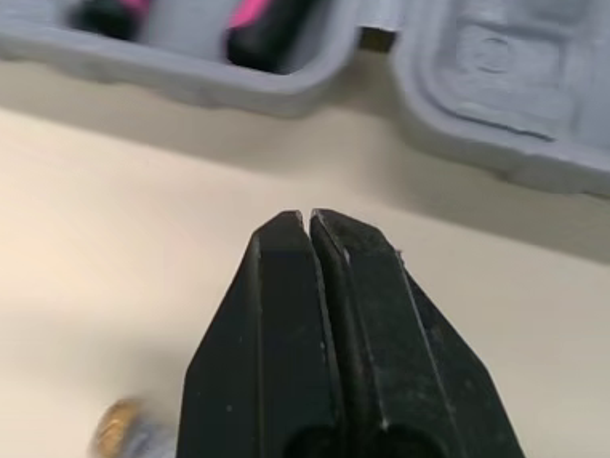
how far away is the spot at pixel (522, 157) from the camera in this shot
11.5 cm, roughly.
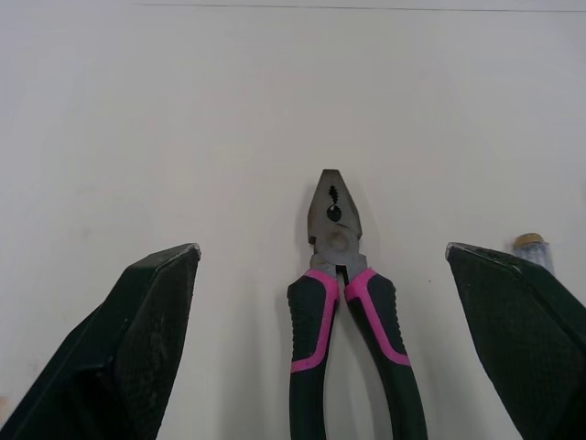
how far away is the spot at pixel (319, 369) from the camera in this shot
14.5 cm, roughly.
